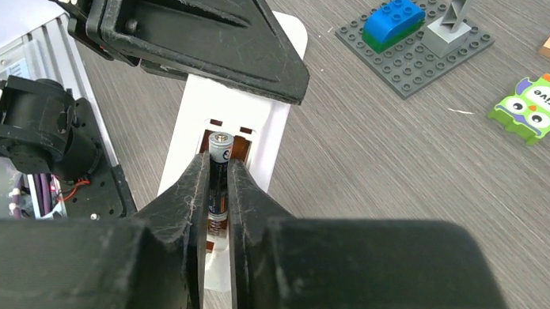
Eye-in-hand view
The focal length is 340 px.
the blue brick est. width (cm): 4
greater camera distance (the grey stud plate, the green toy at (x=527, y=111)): grey stud plate
